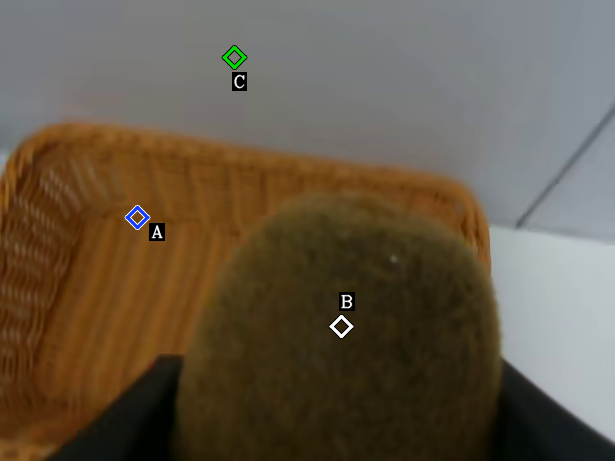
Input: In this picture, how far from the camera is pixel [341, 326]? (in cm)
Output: Depth: 8.8 centimeters.
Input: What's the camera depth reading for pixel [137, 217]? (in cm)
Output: Pixel [137, 217] sits about 40.1 centimeters away.
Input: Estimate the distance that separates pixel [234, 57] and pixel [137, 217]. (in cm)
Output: approx 13.3 centimeters
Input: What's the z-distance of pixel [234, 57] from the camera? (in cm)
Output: 34.2 centimeters.
